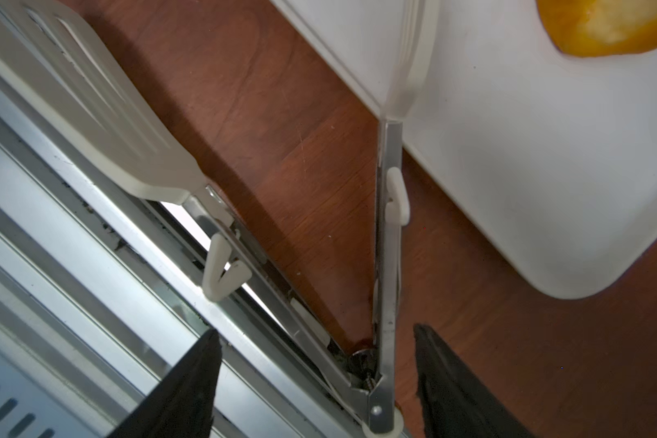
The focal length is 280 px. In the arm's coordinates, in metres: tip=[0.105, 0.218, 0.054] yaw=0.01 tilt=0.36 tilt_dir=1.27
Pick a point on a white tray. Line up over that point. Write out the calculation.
White tray: pixel (572, 152)
Going straight down, the gripper lands at: (311, 282)
Error right in the picture ≈ 0.137 m
Error up in the picture ≈ 0.062 m
Picture right, in the arm's axes = (cos(yaw), sin(yaw)) = (cos(0.01), sin(0.01)) = (1.000, 0.010)
Picture up, in the arm's axes = (-sin(yaw), cos(yaw)) = (-0.010, 1.000)
Move = error right × picture right + error up × picture up = 0.137 × (1.000, 0.010) + 0.062 × (-0.010, 1.000) = (0.136, 0.063) m
New position = tip + move = (0.105, 0.218) + (0.136, 0.063) = (0.241, 0.281) m
Distance to move = √(0.136² + 0.063²) = 0.150 m
Lined up to begin with (within 0.02 m)? 0.150 ≥ 0.02, so no
